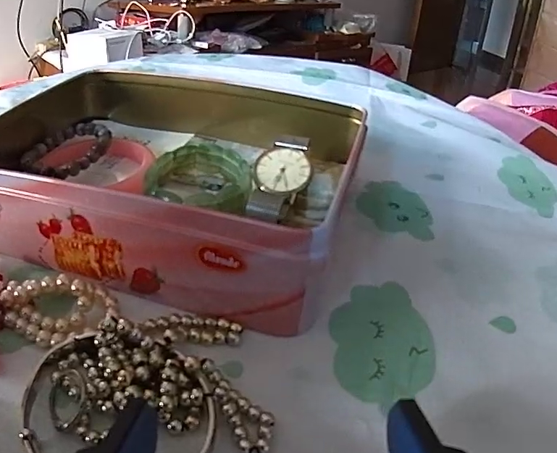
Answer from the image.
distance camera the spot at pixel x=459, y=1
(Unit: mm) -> Looks like 3240 mm.
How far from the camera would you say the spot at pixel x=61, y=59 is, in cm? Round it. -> Somewhere near 122 cm.
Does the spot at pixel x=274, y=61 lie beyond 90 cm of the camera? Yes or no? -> No.
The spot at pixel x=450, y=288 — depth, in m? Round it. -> 0.19 m from the camera.
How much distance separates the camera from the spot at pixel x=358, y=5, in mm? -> Looks like 2392 mm.
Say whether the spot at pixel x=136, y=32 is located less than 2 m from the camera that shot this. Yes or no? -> Yes.
